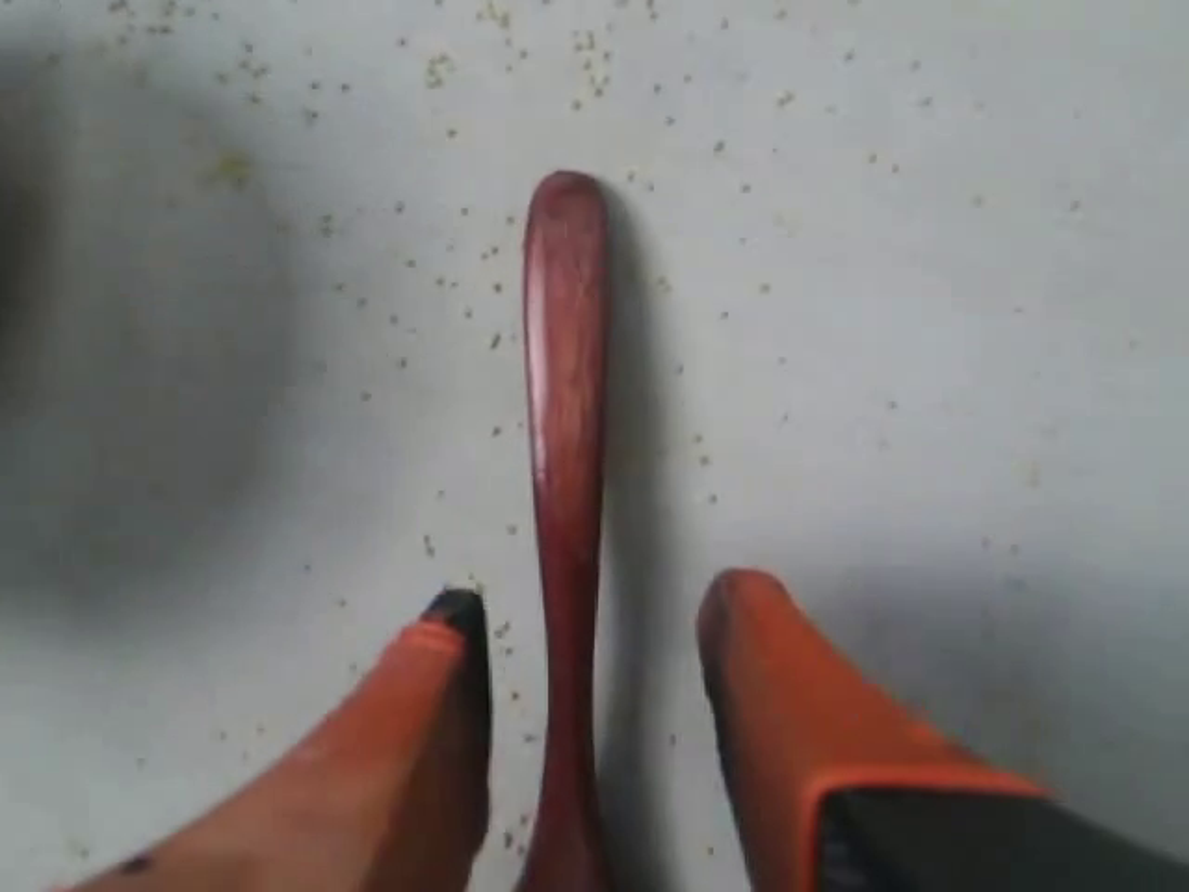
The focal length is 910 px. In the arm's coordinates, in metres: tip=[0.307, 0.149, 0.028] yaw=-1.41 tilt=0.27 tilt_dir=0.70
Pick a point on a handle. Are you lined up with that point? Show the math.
Handle: at (563, 465)
Where the gripper would land: (630, 570)
Offset right in the image ≈ -0.011 m
Offset up in the image ≈ 0.021 m
Image right, in the arm's axes = (cos(yaw), sin(yaw)) = (cos(-1.41), sin(-1.41)) = (0.160, -0.987)
Image up, in the arm's axes = (-sin(yaw), cos(yaw)) = (0.987, 0.160)
Move = offset right × image right + offset up × image up = -0.011 × (0.160, -0.987) + 0.021 × (0.987, 0.160) = (0.019, 0.014) m
New position = tip + move = (0.307, 0.149) + (0.019, 0.014) = (0.326, 0.163) m
Length of the move = √(0.019² + 0.014²) = 0.024 m
Lined up (within 0.02 m)? 0.024 ≥ 0.02, so no
